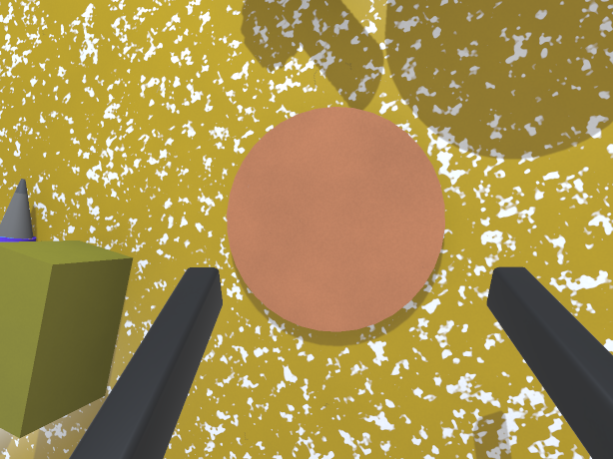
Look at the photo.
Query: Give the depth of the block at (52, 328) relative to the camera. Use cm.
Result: The camera is separated from the block at (52, 328) by 14.9 centimetres.
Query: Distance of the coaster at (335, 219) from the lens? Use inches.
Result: The estimated depth of the coaster at (335, 219) from the camera is 5.8 inches.
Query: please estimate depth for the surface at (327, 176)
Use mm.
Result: The surface at (327, 176) is at a depth of 148 millimetres.
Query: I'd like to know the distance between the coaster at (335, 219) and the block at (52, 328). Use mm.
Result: The coaster at (335, 219) and the block at (52, 328) sit about 115 millimetres from each other.
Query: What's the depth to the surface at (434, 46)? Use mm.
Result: The distance between the lens and the surface at (434, 46) is 140 millimetres.
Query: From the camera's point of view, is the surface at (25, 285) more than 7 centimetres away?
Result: yes
